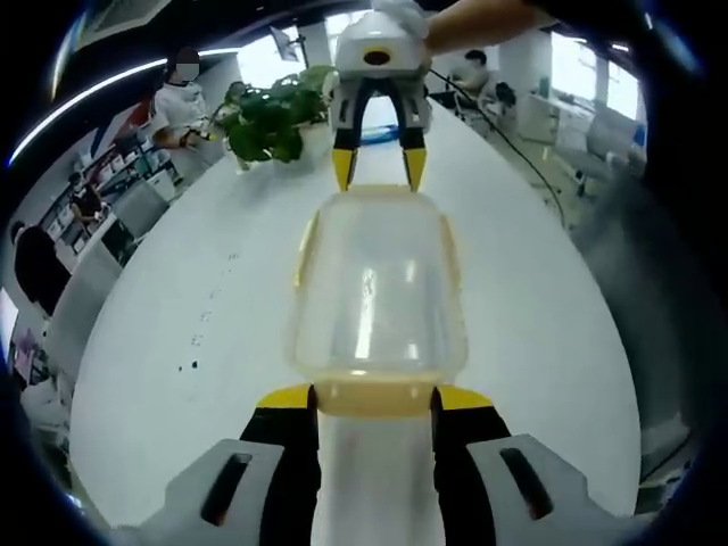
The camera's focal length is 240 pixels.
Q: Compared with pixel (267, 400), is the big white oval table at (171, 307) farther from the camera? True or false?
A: true
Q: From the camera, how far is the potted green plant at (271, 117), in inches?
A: 16.9 in
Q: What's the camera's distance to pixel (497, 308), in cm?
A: 25.4 cm
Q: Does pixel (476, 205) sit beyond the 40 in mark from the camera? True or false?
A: false
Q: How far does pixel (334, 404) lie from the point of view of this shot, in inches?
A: 4.0 in
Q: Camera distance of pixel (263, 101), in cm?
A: 40.3 cm
